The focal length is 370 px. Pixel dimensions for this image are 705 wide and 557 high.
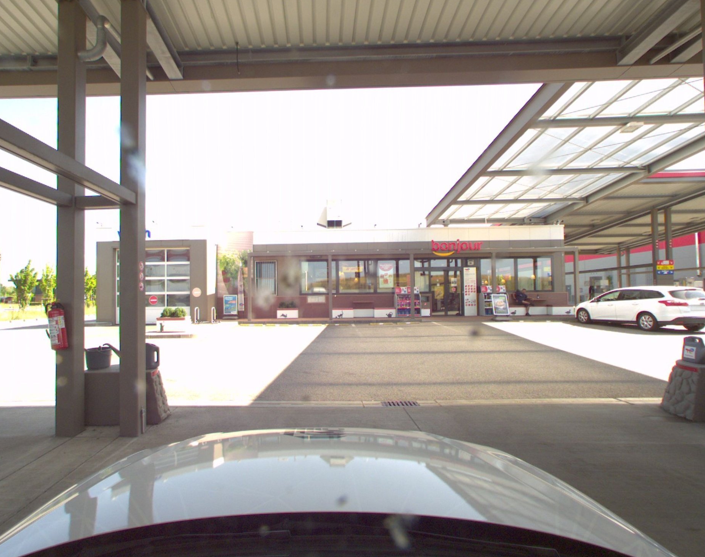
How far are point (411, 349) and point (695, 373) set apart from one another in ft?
18.1

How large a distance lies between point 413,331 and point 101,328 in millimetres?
12576

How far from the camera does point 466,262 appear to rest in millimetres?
19005

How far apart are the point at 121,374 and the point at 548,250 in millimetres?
17929

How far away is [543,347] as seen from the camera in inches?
392

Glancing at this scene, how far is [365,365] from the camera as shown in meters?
7.60

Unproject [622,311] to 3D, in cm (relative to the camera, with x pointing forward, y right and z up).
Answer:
(1446, 948, -117)

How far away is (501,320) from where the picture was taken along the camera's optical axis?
16709 millimetres

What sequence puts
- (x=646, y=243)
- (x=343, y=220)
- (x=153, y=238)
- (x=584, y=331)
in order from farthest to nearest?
(x=646, y=243)
(x=343, y=220)
(x=153, y=238)
(x=584, y=331)

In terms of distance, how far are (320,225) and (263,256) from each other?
4825mm

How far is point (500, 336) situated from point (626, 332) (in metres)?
4.38

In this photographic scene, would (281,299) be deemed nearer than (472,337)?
No

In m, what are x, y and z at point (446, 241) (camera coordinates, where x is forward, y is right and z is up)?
(19.02, 4.51, 1.80)

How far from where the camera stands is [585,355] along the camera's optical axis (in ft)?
29.2

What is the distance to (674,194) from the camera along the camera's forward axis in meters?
21.3

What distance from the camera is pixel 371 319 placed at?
1672cm

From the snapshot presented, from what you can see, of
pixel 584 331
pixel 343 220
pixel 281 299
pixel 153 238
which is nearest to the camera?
pixel 584 331

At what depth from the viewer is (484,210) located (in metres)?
19.7

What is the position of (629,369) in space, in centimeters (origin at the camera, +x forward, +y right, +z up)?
(739, 498, -166)

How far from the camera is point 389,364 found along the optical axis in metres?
7.70

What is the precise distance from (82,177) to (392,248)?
16.4 m

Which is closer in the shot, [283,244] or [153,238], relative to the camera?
[153,238]

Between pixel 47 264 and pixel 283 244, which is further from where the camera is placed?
pixel 47 264
